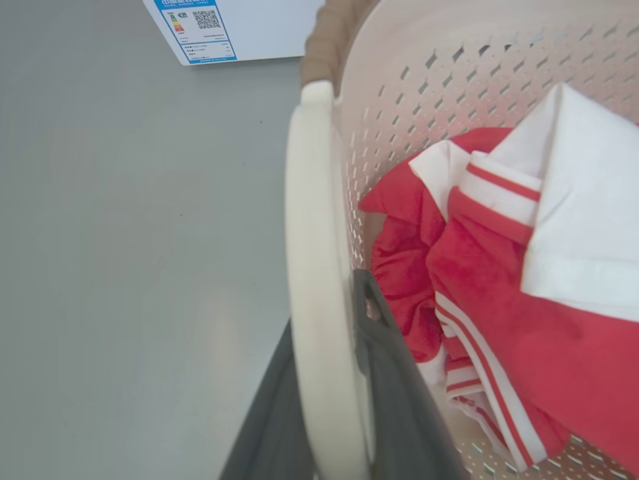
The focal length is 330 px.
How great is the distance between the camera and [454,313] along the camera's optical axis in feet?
0.49

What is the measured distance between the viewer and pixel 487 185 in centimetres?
13.0

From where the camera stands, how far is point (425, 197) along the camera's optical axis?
16.4 cm

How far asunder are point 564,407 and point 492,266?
0.191 ft

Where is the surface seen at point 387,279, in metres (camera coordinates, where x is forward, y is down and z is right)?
(0.176, 0.021, 0.037)

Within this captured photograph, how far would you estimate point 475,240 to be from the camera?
13.8 centimetres

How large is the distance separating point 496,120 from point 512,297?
0.10 m

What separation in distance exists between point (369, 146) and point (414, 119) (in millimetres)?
28

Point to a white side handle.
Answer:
[314, 199]

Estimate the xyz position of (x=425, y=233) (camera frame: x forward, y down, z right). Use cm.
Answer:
(16.4, -0.4, 5.5)

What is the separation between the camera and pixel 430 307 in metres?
0.17

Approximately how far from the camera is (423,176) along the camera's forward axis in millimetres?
163

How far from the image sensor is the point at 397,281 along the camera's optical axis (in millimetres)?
174

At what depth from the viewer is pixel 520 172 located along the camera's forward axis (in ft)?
0.40
